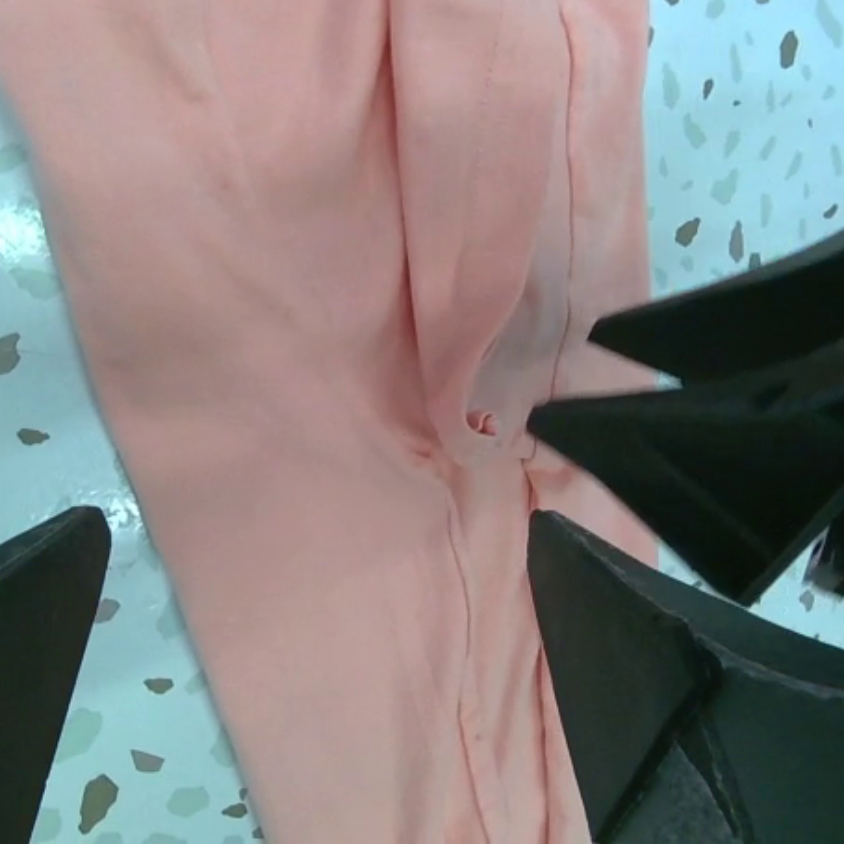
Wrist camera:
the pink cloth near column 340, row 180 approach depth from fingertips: 146 mm
